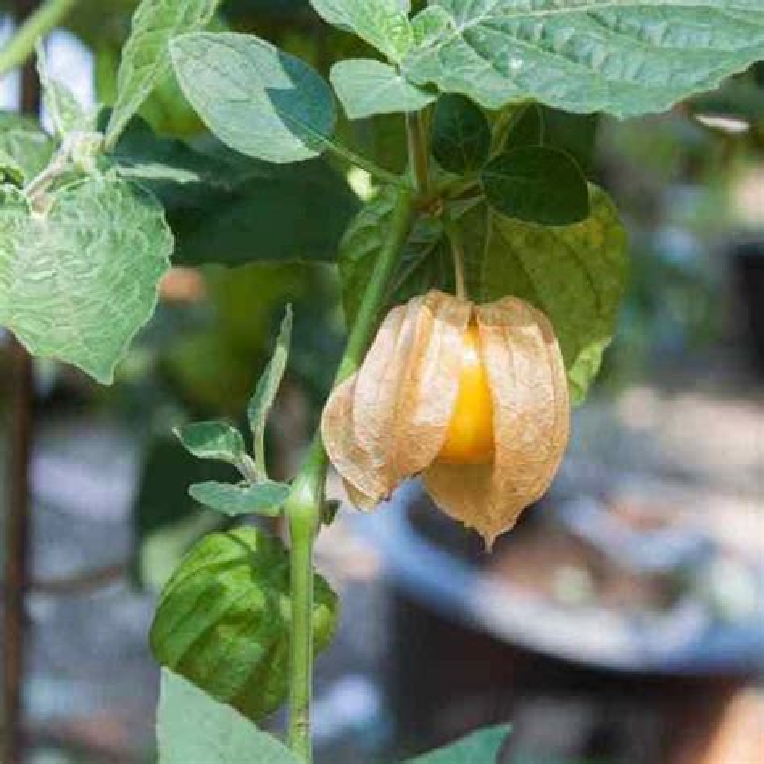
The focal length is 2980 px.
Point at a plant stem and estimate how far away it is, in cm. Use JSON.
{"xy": [313, 485], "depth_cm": 47.0}
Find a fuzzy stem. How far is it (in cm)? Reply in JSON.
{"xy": [456, 257], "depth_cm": 49.4}
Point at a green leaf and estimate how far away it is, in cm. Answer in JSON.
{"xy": [564, 279], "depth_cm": 52.7}
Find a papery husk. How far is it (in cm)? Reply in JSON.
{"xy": [514, 423], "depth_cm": 47.3}
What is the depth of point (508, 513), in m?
0.48
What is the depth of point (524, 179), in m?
0.48
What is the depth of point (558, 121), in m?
0.59
